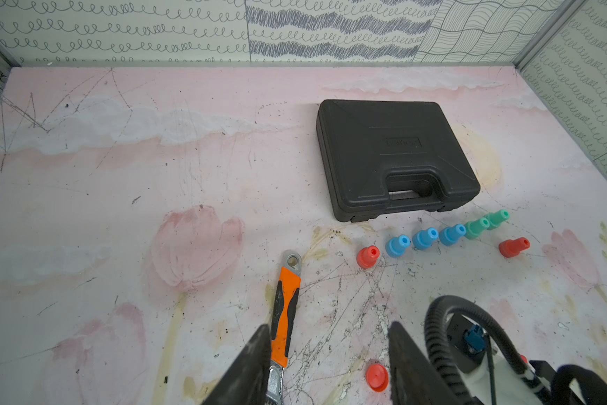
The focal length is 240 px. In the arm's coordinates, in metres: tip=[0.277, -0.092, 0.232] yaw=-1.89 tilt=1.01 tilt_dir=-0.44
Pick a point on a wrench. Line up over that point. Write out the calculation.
Wrench: at (287, 311)
Where the gripper would land: (296, 346)
Error right in the image ≈ -0.014 m
Error up in the image ≈ 0.034 m
Image right, in the arm's axes = (cos(yaw), sin(yaw)) = (cos(-1.89), sin(-1.89)) = (-0.314, -0.949)
Image up, in the arm's axes = (-sin(yaw), cos(yaw)) = (0.949, -0.314)
Move = error right · image right + error up · image up = -0.014 · (-0.314, -0.949) + 0.034 · (0.949, -0.314) = (0.037, 0.003) m
Goal = tip + move = (0.277, -0.092) + (0.037, 0.003) = (0.314, -0.089) m
Distance to move = √(0.037² + 0.003²) = 0.037 m
Lined up before the move (within 0.02 m)? 0.037 ≥ 0.02, so no
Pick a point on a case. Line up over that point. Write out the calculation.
Case: at (395, 156)
Where the gripper would land: (296, 346)
Error right in the image ≈ 0.128 m
Error up in the image ≈ 0.233 m
Image right, in the arm's axes = (cos(yaw), sin(yaw)) = (cos(-1.89), sin(-1.89)) = (-0.314, -0.949)
Image up, in the arm's axes = (-sin(yaw), cos(yaw)) = (0.949, -0.314)
Move = error right · image right + error up · image up = 0.128 · (-0.314, -0.949) + 0.233 · (0.949, -0.314) = (0.181, -0.195) m
Goal = tip + move = (0.277, -0.092) + (0.181, -0.195) = (0.458, -0.287) m
Distance to move = √(0.181² + (-0.195)²) = 0.266 m
Lined up before the move (within 0.02 m)? 0.266 ≥ 0.02, so no
